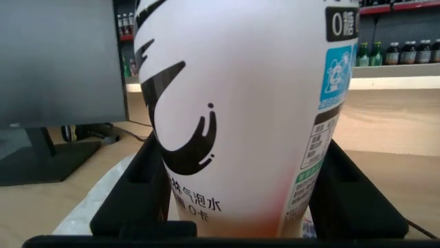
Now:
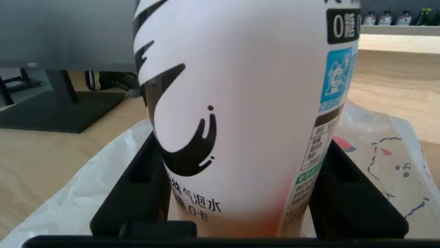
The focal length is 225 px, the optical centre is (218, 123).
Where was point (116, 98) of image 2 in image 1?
[93, 146]
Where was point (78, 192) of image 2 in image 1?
[91, 203]
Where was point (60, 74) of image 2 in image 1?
[40, 130]
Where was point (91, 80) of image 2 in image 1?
[68, 133]
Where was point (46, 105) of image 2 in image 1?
[24, 160]
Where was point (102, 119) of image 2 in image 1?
[82, 166]
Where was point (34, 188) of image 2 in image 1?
[24, 234]
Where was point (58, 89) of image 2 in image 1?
[37, 144]
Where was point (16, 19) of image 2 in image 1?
[0, 87]
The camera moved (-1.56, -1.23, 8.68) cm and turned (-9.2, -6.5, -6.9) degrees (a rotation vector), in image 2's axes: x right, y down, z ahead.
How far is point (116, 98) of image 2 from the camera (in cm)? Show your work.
Match in image 1: (93, 146)
Lens distortion: small
With the camera's turn undone = (93, 146) rotated by (9.2, 6.5, 6.9) degrees = (125, 97)
Parallax in x = 125 − 116 = 9 px, too small to triangulate
Estimated depth ≈ 54.9 cm
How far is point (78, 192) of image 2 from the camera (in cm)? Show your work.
Match in image 1: (91, 203)
Lens distortion: small
With the camera's turn undone = (91, 203) rotated by (9.2, 6.5, 6.9) degrees = (121, 148)
Parallax in y = 148 − 192 = -44 px
Pixels from centre = 148 − 123 = 25 px
Depth = (focal length × move down − pixels from centre × move ahead) ÷ parallax = (225 × (-1.23) − 25 × 8.68) ÷ (-44) = (-276.75 − 217) ÷ (-44) = -493.75 ÷ (-44) = 11.2 cm
